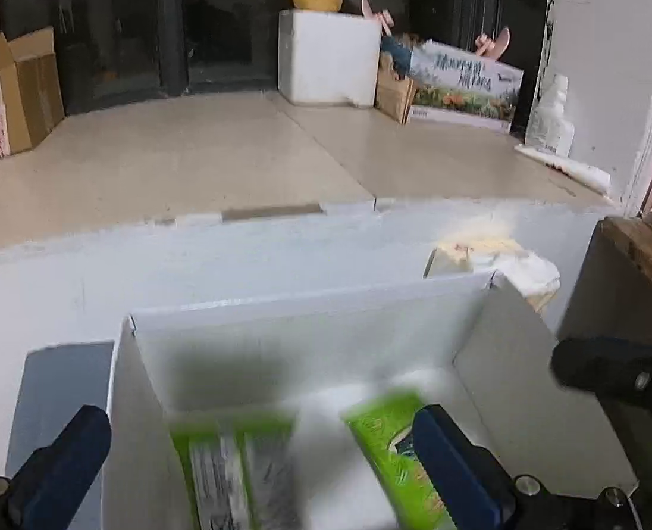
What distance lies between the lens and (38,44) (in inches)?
18.13

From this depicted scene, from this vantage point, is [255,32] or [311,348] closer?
[311,348]

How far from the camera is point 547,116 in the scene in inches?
23.27

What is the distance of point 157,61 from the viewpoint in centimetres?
62.4

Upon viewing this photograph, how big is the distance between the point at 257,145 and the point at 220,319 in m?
0.271

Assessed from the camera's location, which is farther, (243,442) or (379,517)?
(243,442)

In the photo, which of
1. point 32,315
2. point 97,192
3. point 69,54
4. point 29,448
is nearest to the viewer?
point 29,448

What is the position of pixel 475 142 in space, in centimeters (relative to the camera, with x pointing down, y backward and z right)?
(-21.9, -58.8, 27.0)

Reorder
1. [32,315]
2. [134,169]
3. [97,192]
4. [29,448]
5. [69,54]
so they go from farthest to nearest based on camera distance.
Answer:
[69,54], [134,169], [97,192], [32,315], [29,448]

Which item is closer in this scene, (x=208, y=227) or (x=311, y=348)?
(x=311, y=348)

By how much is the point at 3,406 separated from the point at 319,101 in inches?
27.59

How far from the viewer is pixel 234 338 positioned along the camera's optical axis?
23.6 centimetres

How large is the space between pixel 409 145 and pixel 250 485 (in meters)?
0.457

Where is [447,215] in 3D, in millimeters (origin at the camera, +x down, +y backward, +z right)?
(-53, -374, 130)

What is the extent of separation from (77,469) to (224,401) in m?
0.215

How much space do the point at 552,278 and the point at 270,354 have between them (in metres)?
0.317

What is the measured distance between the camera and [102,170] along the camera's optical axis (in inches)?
13.82

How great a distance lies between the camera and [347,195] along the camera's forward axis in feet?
1.107

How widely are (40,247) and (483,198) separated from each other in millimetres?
443

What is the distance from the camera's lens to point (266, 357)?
0.835 ft

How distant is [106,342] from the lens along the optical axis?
31.6cm

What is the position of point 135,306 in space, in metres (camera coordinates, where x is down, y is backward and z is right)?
(0.036, -0.305, -0.175)

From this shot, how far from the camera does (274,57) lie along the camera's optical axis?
0.715 m
